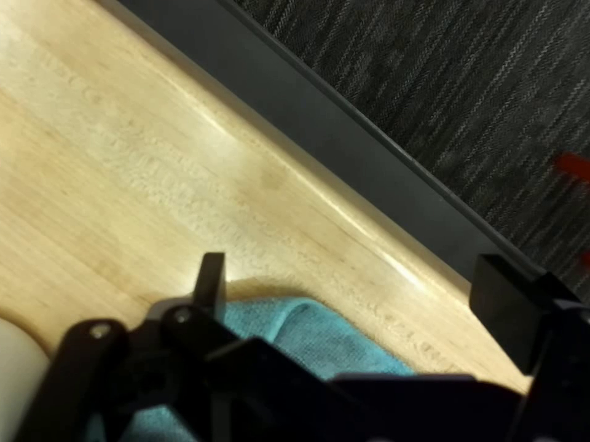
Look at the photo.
Operator: Estimate the distance that separates the spot at (531, 18) and the spot at (527, 379).
1: 973 millimetres
2: 2851 millimetres
3: 1665 millimetres
Robot: 1: 973 millimetres
Operator: Is the spot at (527, 379) more remote from the camera than the spot at (531, 18)?
1: No
2: Yes
Robot: 1: No
Operator: Which is further into the scene, the spot at (213, 112) or the spot at (212, 395)?
1: the spot at (212, 395)
2: the spot at (213, 112)
Robot: 2: the spot at (213, 112)
Operator: Range to the spot at (562, 56)?
1: 638 millimetres
2: 990 millimetres
Robot: 2: 990 millimetres
Operator: How far is the spot at (353, 27) located from the spot at (213, 112)?
1: 3696 millimetres
2: 904 millimetres
3: 1828 millimetres
Robot: 2: 904 millimetres
Operator: Distance of the spot at (394, 129) from the lens?
1: 2269 millimetres
2: 728 millimetres
3: 1554 millimetres
4: 1064 millimetres
Robot: 4: 1064 millimetres
Operator: What's the camera's distance to the spot at (353, 27)?
1: 280 millimetres
2: 527 millimetres
3: 991 millimetres
Robot: 3: 991 millimetres
